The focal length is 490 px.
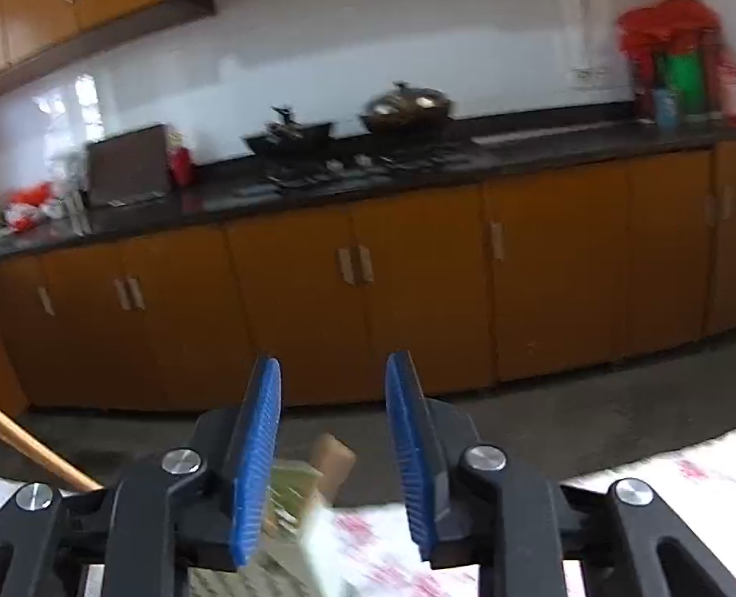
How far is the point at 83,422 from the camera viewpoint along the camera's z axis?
175.2cm

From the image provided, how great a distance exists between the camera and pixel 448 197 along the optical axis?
1349mm

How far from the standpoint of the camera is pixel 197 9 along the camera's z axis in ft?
5.080

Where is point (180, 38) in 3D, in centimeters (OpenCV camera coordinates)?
(-76.9, -106.1, 172.3)

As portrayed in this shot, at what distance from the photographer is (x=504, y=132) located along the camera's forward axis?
1782 mm

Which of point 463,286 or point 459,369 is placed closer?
point 463,286

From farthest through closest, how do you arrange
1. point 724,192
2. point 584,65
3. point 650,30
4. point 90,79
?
1. point 90,79
2. point 584,65
3. point 650,30
4. point 724,192

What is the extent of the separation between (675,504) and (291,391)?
4.526ft

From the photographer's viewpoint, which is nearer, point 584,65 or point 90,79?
point 584,65

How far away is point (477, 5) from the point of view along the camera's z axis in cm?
162.2

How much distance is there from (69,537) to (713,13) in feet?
7.303

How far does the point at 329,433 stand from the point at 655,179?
50.99 inches

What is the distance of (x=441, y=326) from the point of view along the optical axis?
150.1 cm

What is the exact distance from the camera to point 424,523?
7.4 cm

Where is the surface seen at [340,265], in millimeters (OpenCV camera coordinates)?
(-79, -97, 1442)

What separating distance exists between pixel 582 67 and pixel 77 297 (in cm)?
211.5

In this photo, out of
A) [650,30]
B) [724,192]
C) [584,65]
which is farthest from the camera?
[584,65]

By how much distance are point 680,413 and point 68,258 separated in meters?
2.075

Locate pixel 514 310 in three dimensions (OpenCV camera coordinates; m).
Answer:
(0.447, 0.041, 1.468)

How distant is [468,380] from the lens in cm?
157.3

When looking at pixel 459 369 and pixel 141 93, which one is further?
pixel 141 93

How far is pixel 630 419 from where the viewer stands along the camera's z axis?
132.7cm

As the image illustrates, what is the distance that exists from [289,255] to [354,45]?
897mm
